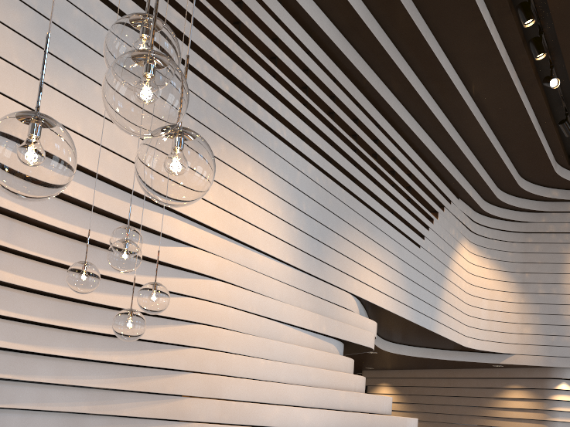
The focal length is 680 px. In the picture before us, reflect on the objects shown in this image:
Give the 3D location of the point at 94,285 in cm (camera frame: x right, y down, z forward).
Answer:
(-96, 36, 341)

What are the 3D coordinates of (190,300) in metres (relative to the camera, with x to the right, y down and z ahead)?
(-0.69, 0.64, 4.93)

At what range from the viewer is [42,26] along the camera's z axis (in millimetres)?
3899

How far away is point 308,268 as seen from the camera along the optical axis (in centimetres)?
644

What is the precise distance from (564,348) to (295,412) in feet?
25.1

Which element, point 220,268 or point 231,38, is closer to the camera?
point 220,268

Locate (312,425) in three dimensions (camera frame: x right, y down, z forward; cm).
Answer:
(23, 172, 538)

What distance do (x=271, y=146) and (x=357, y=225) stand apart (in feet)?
6.24

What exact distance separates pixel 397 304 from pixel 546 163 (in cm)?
416

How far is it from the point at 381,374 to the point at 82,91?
41.2 ft

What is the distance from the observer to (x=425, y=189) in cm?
989

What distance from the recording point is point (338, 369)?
6.41m

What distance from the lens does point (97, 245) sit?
4.43 meters

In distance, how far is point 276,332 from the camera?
5.81 meters

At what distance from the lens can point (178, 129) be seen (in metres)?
1.42

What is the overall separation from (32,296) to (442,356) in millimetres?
8931

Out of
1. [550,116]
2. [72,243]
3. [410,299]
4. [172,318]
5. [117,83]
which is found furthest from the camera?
[550,116]

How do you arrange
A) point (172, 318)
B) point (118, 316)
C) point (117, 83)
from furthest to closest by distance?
point (172, 318), point (118, 316), point (117, 83)

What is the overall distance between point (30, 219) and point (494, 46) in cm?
582

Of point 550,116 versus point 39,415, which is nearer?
point 39,415

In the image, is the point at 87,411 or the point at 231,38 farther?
the point at 231,38

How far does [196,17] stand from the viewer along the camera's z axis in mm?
5172

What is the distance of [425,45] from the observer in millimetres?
7666
